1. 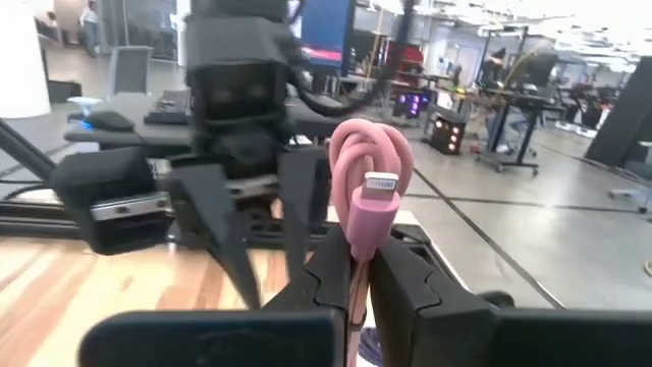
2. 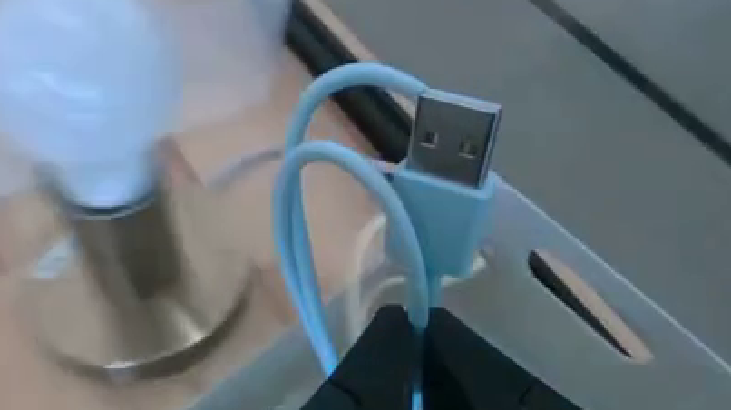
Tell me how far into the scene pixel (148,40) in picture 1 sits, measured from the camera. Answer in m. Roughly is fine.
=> 4.2
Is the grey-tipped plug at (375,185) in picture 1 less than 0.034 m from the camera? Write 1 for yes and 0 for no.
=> 0
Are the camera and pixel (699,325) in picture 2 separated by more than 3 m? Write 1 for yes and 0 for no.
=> 0
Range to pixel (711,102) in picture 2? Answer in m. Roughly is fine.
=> 1.7
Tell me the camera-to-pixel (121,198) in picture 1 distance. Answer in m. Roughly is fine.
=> 0.2
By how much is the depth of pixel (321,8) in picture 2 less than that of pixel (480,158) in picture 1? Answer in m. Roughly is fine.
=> 3.8
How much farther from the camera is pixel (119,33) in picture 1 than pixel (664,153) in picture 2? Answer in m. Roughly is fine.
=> 2.6
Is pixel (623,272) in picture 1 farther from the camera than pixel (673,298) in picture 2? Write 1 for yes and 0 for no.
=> 1
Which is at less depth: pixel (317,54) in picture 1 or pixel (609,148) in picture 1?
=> pixel (317,54) in picture 1
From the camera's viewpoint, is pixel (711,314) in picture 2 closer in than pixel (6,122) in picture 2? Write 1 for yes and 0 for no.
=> 0
